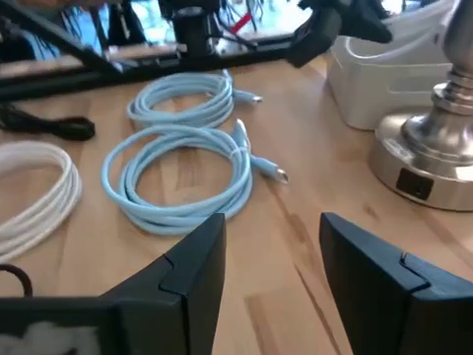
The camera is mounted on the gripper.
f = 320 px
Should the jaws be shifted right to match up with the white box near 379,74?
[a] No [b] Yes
[b]
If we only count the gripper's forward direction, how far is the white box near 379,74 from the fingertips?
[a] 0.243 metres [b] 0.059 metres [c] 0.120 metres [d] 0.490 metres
[a]
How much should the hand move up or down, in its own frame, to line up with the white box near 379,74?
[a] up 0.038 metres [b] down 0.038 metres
[a]
